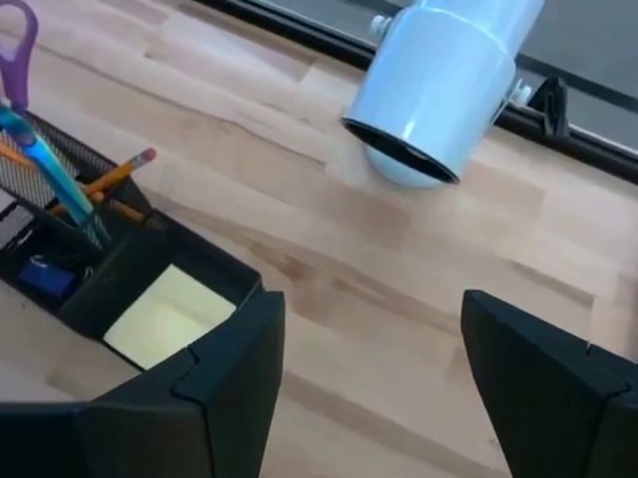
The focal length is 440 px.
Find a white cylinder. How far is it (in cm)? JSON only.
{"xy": [442, 81], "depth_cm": 30.1}
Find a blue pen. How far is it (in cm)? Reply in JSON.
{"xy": [49, 169], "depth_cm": 29.7}
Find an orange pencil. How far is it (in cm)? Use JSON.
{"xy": [117, 175], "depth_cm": 30.9}
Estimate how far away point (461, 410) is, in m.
0.347
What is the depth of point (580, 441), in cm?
6.4
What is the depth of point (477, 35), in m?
0.299
